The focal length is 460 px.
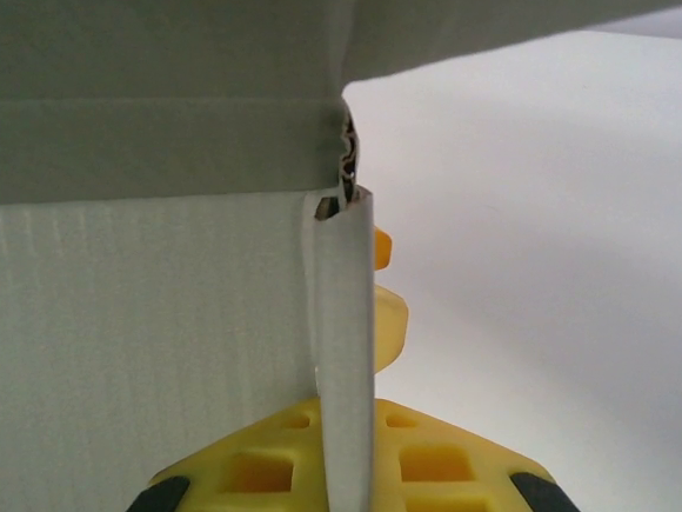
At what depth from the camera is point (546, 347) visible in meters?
0.312

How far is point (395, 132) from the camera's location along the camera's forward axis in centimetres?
53.1

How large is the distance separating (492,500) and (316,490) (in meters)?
0.023

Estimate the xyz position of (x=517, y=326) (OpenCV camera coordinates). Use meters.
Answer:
(0.127, 0.051, 0.329)

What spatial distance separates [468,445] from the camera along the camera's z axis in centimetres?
7.2

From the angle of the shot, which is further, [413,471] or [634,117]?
[634,117]

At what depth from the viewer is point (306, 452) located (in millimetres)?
72

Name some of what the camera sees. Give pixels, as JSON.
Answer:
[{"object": "box", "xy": [140, 321]}]

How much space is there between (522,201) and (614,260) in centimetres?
9.2

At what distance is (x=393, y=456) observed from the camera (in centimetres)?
7.0

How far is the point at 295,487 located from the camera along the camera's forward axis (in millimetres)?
63

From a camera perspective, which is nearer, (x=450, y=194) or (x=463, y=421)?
(x=463, y=421)

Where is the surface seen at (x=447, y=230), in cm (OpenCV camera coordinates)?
(9.5, -2.3, 41.0)

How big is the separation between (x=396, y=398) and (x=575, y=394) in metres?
0.116

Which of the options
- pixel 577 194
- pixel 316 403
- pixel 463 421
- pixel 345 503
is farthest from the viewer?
pixel 577 194

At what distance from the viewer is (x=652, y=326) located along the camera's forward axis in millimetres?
295

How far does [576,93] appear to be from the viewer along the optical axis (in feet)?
1.501

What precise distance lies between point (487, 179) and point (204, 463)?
407mm
